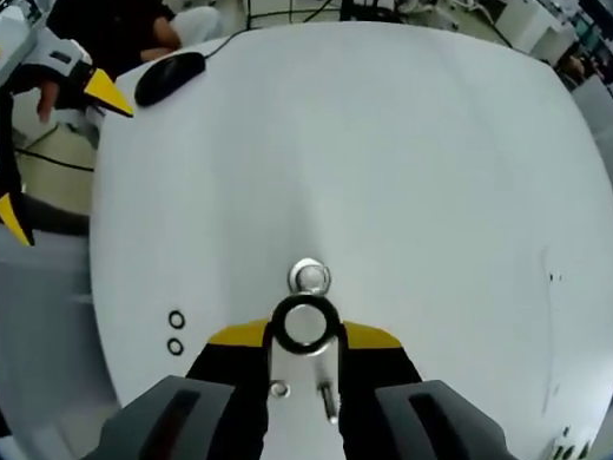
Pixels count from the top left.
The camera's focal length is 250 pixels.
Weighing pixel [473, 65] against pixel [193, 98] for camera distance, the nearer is pixel [193, 98].
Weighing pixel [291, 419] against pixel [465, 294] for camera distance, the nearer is pixel [291, 419].
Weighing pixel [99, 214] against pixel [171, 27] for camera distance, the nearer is pixel [99, 214].
